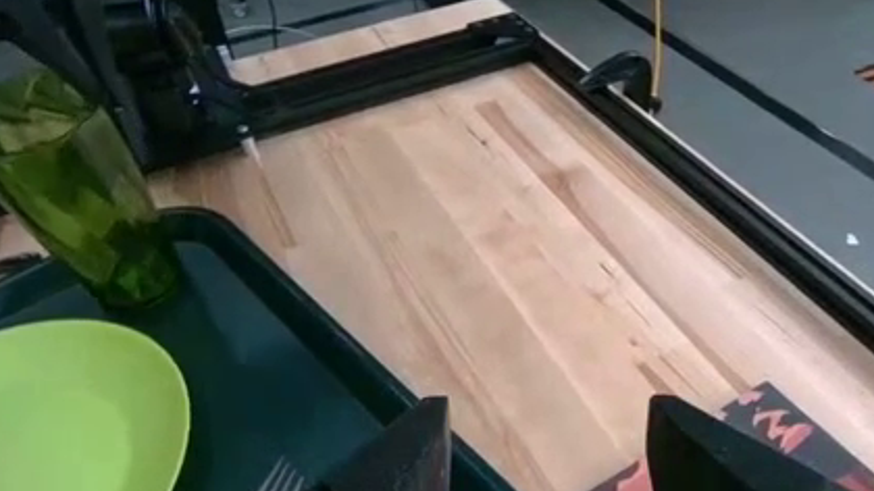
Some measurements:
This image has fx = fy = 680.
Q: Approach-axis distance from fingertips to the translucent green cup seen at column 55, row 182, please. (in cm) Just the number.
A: 29.3
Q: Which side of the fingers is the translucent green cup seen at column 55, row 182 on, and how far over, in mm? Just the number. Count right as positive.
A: -267
